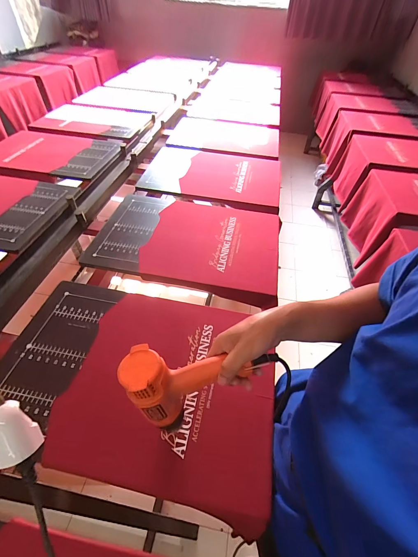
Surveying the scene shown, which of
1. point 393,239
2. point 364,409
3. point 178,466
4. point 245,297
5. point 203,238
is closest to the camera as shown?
point 364,409

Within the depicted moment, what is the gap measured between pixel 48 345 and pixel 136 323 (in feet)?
0.674

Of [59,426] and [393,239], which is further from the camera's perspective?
[393,239]

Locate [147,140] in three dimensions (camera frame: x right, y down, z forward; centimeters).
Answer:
(-34.7, -78.2, 153.2)

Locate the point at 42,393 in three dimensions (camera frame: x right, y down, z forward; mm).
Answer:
(-343, 238, 559)

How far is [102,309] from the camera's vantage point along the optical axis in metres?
0.721

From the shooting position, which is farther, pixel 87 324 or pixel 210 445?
pixel 87 324

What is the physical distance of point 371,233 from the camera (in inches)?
50.11

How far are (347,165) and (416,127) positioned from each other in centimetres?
79.7

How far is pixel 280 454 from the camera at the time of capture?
18.04 inches

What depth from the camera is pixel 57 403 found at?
1.791ft

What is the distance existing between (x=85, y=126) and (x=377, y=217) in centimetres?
173.0

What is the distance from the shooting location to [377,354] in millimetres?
296

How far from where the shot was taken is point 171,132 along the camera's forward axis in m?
1.720

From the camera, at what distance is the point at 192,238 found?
95.0 cm

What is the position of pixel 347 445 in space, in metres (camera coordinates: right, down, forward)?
(0.153, 0.185, 0.300)

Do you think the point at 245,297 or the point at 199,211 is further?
the point at 199,211

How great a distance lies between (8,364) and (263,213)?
0.920 m

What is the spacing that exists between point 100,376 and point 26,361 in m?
0.167

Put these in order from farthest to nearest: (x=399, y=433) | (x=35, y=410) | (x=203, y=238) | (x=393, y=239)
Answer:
(x=393, y=239), (x=203, y=238), (x=35, y=410), (x=399, y=433)

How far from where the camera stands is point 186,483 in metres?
0.472

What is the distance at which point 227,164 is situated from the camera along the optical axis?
4.348 ft

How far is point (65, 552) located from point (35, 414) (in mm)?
232
